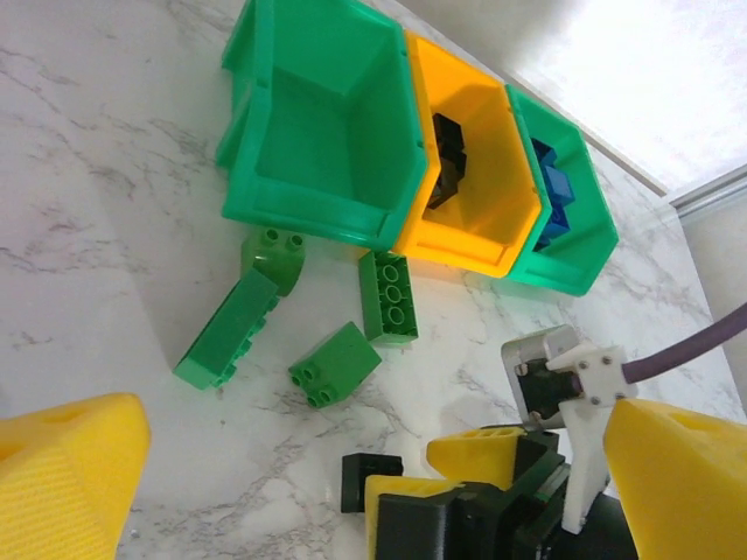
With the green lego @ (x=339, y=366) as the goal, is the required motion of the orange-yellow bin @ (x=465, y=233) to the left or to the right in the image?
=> Left.
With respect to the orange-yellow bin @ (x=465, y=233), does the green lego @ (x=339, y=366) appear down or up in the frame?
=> Down.
